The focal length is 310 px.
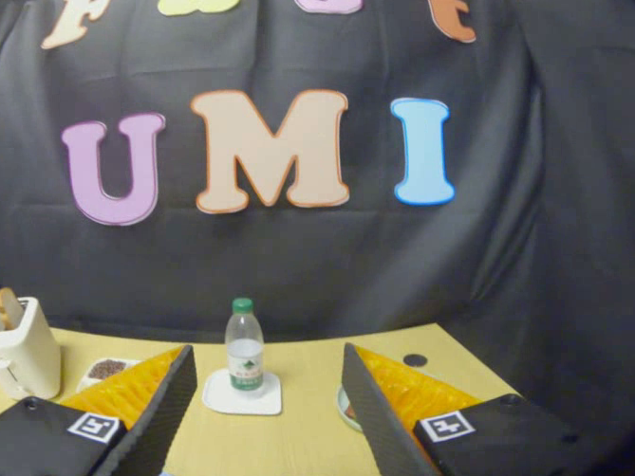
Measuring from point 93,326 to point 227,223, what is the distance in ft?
1.714

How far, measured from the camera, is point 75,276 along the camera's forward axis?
0.625 meters

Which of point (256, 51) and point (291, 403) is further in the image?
point (256, 51)

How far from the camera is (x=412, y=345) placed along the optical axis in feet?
2.241

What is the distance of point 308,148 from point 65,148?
60.8 centimetres

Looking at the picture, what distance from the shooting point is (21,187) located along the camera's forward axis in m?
0.529

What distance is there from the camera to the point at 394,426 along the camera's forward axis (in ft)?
0.243

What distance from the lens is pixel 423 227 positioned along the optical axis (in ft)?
2.527

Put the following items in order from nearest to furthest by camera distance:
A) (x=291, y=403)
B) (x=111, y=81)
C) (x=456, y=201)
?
(x=291, y=403), (x=111, y=81), (x=456, y=201)

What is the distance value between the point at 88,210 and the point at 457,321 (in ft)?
3.521

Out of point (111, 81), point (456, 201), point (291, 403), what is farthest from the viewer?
point (456, 201)

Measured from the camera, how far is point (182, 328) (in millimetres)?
715

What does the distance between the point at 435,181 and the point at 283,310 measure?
535mm

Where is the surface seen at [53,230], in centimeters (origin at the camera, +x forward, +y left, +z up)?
(58.4, 66.8, 1.5)

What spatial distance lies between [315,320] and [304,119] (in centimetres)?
56.5

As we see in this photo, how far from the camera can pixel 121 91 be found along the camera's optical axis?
1.794 feet

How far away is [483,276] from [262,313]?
2.084ft

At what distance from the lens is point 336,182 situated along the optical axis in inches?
27.66

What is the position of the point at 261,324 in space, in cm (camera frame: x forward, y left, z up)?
(75.1, 13.7, -25.3)

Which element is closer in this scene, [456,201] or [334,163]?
[334,163]

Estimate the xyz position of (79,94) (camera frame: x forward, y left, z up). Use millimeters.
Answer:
(519, 577, 412)

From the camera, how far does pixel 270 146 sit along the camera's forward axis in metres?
0.654

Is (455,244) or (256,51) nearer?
(256,51)
